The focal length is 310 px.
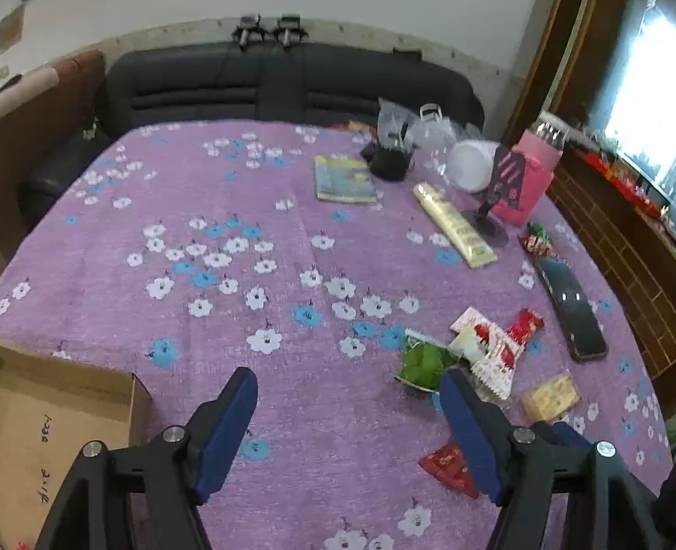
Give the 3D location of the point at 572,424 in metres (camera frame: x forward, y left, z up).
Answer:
(0.208, -0.228, -0.143)

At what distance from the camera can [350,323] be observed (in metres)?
0.255

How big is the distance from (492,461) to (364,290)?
22.2 cm

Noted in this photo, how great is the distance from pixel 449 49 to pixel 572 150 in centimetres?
81.5

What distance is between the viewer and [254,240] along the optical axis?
0.306 m

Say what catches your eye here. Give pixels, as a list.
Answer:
- cardboard box (53, 426)

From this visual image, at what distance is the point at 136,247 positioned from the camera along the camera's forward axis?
27.1cm

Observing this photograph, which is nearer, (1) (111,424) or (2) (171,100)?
(1) (111,424)

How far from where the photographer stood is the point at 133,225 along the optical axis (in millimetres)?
292

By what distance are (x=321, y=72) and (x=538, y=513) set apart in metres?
1.378

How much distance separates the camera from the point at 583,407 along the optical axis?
222 millimetres

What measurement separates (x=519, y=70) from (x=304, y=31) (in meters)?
1.174

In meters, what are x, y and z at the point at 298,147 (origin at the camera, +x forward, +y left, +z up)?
(0.461, 0.063, 0.204)

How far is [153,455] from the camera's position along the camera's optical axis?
6.2cm

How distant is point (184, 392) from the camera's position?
0.624 feet

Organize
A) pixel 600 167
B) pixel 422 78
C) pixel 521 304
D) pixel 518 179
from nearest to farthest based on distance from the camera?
pixel 521 304, pixel 518 179, pixel 600 167, pixel 422 78

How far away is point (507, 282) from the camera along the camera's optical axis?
32.7cm

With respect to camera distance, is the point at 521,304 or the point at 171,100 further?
the point at 171,100
